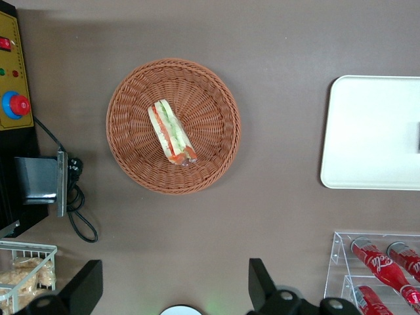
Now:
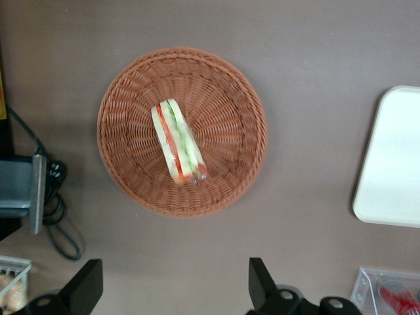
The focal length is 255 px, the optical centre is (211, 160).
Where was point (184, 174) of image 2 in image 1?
[176, 154]
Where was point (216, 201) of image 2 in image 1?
[205, 178]
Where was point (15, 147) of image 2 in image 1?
[40, 150]
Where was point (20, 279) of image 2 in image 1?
[49, 260]
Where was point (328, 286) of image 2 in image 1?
[309, 249]
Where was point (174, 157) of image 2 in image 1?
[167, 142]
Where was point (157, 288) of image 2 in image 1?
[163, 262]
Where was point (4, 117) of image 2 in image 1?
[32, 124]
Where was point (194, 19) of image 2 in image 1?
[176, 36]
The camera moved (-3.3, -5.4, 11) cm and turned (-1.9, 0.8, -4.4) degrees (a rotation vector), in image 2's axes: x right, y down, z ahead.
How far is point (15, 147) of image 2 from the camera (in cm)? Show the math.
Match in image 1: (40, 150)
Lens distortion: small
With the camera's turn undone = (40, 150) rotated by (1.9, -0.8, 4.4) degrees = (36, 128)
Shift in x = 36 − 15 = 21 px
Pixels from centre = 36 − 211 = -175 px
Depth = (focal length × move right − pixels from centre × move ahead) / shift = (255 × (-3.3) − (-175) × 11) / 21 = (-841.5 − (-1925)) / 21 = 1083.5 / 21 = 51.6 cm
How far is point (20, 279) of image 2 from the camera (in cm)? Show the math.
Match in image 1: (49, 260)
Lens distortion: small
With the camera's turn undone = (49, 260) rotated by (1.9, -0.8, 4.4) degrees = (39, 238)
Shift in y = 238 − 279 = -41 px
Pixels from centre = 238 − 160 = 78 px
Depth = (focal length × move down − pixels from centre × move ahead) / shift = (255 × (-5.4) − 78 × 11) / (-41) = (-1377 − 858) / (-41) = -2235 / (-41) = 54.5 cm
